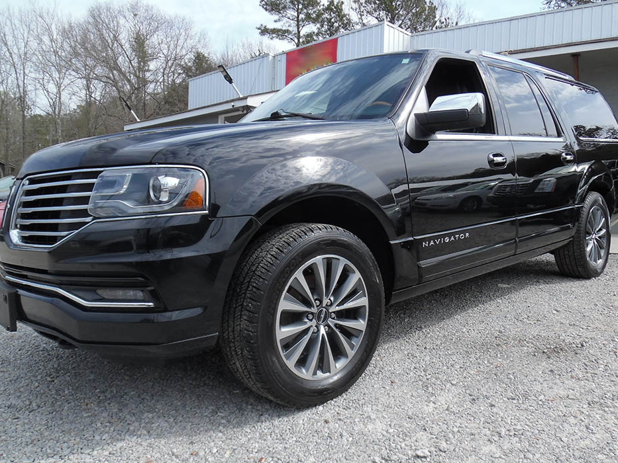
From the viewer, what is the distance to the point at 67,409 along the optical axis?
7.42ft

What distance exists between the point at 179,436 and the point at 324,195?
122 cm

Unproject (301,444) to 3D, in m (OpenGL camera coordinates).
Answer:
(-0.03, -0.86, -1.96)

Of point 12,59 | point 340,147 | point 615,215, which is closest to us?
point 340,147

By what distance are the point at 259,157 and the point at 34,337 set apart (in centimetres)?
224

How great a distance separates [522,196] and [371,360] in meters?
1.71

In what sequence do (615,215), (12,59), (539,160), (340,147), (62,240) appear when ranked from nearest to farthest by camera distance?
(62,240)
(340,147)
(539,160)
(615,215)
(12,59)

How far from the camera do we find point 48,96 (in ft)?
110

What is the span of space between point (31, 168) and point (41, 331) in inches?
29.7

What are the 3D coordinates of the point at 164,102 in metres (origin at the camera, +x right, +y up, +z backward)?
(-10.99, 9.81, -37.23)

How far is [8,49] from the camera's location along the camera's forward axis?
32.2 m

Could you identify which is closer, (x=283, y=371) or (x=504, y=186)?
(x=283, y=371)

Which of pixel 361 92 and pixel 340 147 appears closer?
pixel 340 147

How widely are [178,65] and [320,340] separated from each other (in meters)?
39.0

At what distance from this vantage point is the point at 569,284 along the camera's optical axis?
4533 mm

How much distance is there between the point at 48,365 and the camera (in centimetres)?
278

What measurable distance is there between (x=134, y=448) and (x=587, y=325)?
300 cm

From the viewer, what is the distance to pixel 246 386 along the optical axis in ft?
7.87

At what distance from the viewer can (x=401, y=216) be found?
2553 millimetres

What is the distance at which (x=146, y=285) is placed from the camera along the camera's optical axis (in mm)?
1843

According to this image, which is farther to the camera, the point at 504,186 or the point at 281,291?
the point at 504,186

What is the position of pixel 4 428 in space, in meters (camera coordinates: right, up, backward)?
(-1.31, -0.85, -2.11)

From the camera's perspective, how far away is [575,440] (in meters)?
1.96
